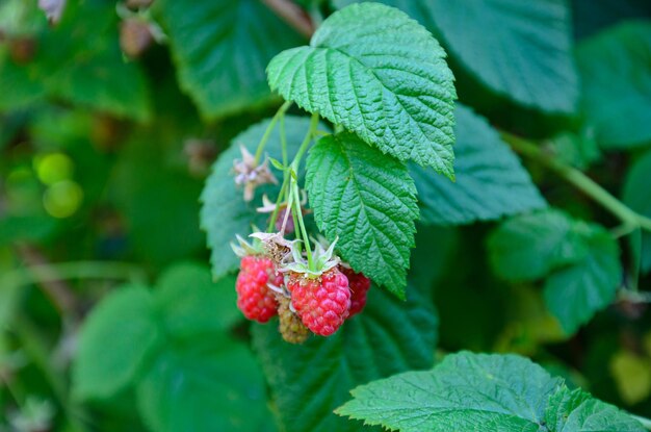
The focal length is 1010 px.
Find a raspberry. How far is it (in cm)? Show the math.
Location: (320, 300)
Edge pixels: (294, 272), (338, 328)
Span in pixels = sqrt((338 - 294)^2 + (328 - 272)^2) = 71 px
Real span ≈ 2.1 cm
Depth = focal length * real span / span in pixels = 1010 * 2.1 / 71 = 29.9 cm
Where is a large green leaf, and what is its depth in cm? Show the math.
Location: (364, 207)
Edge pixels: (329, 136), (404, 295)
Span in pixels = sqrt((404 - 329)^2 + (295 - 136)^2) = 176 px
Real span ≈ 5.2 cm
Depth = focal length * real span / span in pixels = 1010 * 5.2 / 176 = 29.8 cm
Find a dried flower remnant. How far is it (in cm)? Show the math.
Location: (252, 173)
Edge pixels: (239, 146), (258, 185)
Span in pixels = sqrt((258 - 239)^2 + (185 - 146)^2) = 43 px
Real span ≈ 1.5 cm
Depth = focal length * real span / span in pixels = 1010 * 1.5 / 43 = 35.2 cm
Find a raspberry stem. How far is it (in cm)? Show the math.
Location: (295, 187)
Edge pixels: (308, 264), (312, 115)
Span in pixels = sqrt((312 - 308)^2 + (264 - 115)^2) = 149 px
Real span ≈ 4.6 cm
Depth = focal length * real span / span in pixels = 1010 * 4.6 / 149 = 31.2 cm
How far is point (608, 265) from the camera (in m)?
0.409
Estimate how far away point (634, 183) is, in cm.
44.5
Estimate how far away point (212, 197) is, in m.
0.352
